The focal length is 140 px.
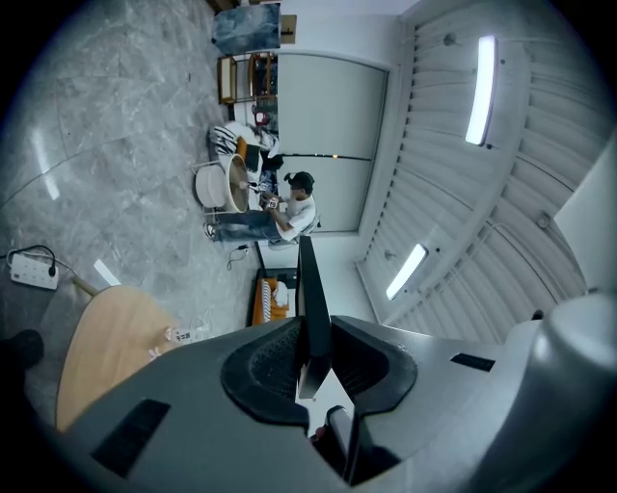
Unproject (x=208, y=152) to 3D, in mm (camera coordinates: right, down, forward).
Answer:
(-1174, -1065, 1288)

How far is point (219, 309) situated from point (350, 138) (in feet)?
10.958

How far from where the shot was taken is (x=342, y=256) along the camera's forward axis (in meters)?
3.897

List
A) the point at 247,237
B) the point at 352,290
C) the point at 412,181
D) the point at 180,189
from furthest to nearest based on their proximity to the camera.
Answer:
the point at 352,290 > the point at 412,181 > the point at 247,237 > the point at 180,189

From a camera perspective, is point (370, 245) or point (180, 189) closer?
point (180, 189)

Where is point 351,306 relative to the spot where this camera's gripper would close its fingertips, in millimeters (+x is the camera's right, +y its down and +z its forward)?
(907, 1362, 3064)

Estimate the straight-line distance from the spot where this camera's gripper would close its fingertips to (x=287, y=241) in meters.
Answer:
1.618

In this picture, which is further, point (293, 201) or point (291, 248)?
point (291, 248)

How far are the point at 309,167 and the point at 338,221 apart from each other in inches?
56.44

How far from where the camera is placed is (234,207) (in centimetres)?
126.7

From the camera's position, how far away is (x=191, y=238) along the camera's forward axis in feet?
3.743

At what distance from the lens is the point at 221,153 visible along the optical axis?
1.358 m

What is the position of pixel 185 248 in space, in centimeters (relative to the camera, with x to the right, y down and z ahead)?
(-111.8, 2.8, 105.6)

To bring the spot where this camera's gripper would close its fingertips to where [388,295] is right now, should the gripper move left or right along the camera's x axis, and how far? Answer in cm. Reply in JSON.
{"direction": "right", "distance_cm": 130.0}

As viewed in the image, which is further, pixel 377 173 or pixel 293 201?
pixel 377 173

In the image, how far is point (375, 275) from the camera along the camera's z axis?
3.419 m

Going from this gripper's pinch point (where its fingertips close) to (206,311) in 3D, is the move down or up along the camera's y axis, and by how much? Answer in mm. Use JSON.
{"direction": "down", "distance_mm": 637}

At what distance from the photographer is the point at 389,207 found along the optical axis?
8.912 ft

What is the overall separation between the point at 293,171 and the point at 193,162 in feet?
5.860

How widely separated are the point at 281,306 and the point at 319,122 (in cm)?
356.8

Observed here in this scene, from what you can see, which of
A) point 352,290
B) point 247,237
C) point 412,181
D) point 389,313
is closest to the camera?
point 247,237

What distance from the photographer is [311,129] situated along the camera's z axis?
2.089 meters

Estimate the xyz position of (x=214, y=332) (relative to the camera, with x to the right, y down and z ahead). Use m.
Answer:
(-1.084, 0.972, 1.306)

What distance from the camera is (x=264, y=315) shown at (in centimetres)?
238.9

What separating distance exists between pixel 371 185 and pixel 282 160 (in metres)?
1.811

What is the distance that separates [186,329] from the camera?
0.907 m

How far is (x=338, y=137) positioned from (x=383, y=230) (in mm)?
2097
